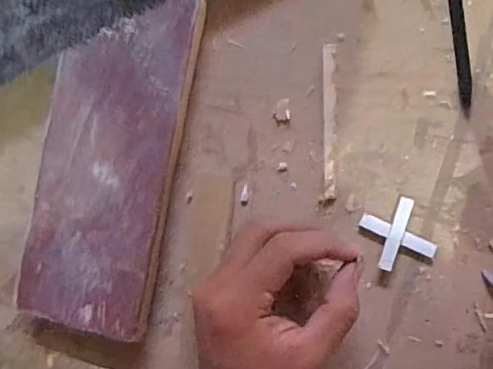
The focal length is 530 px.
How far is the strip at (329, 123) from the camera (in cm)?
34.0
